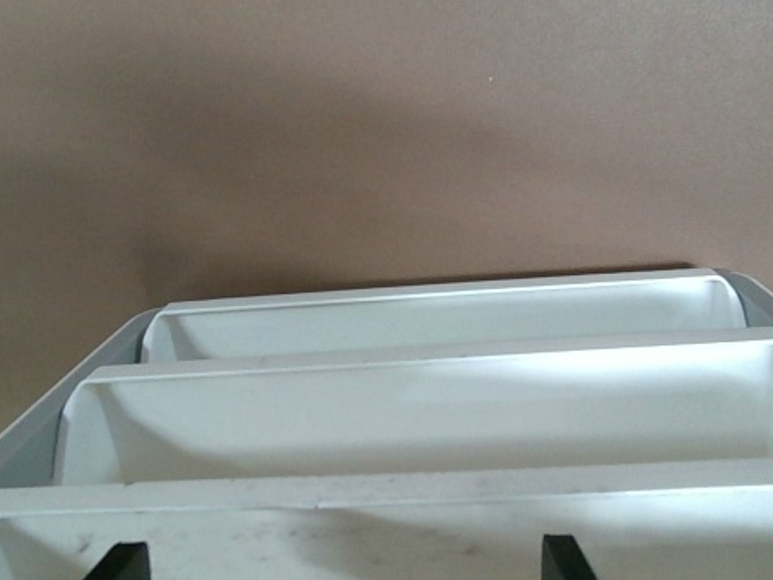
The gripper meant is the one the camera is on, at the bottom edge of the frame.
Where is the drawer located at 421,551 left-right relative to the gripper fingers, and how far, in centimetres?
Right: 1.8 centimeters.
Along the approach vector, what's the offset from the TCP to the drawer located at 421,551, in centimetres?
0.9 centimeters.
